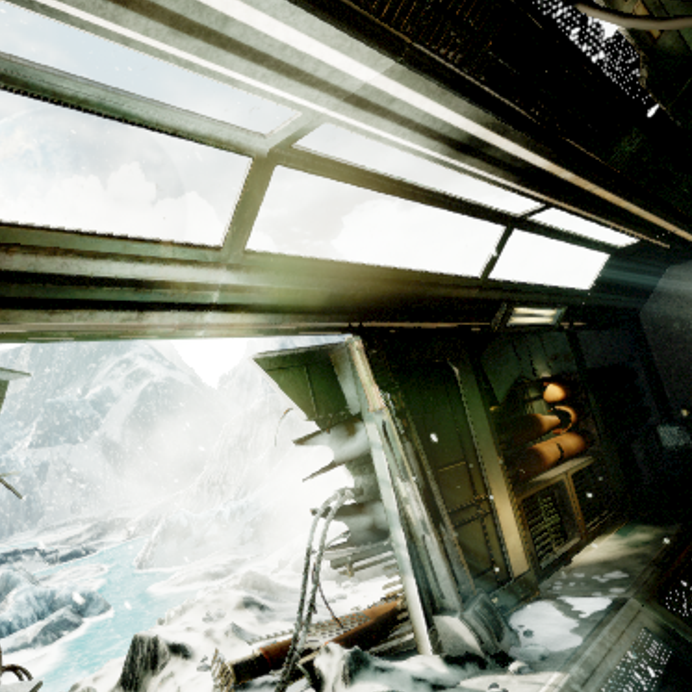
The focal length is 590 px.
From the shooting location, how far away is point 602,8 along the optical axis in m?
2.04

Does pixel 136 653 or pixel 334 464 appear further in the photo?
pixel 136 653

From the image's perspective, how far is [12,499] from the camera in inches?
1574

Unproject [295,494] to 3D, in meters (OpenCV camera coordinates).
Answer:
(-1.73, 4.62, 18.96)

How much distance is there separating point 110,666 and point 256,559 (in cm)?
830

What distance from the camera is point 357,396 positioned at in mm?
5606

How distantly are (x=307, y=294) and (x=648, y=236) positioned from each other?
246 inches

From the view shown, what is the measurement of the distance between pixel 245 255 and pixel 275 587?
673 cm

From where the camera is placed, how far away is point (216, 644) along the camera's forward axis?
259 inches

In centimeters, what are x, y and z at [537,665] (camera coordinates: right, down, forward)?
(133, 231, 479)

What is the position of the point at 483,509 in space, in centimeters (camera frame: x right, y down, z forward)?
(124, 154, 608)

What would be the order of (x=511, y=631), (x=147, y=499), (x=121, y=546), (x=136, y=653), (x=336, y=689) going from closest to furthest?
(x=336, y=689), (x=511, y=631), (x=136, y=653), (x=121, y=546), (x=147, y=499)

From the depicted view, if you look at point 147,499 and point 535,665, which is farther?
point 147,499

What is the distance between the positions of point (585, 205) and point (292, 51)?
4614mm

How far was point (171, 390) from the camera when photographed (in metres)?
52.9

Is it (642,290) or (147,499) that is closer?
(642,290)

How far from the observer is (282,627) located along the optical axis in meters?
6.97

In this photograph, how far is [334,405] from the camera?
5.67m

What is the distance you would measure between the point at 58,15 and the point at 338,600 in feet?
26.6

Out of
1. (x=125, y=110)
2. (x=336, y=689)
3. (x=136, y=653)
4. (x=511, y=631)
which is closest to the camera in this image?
(x=125, y=110)

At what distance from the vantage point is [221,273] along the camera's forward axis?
3676mm

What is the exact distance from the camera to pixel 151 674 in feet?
21.3

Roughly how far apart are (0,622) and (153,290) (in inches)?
513
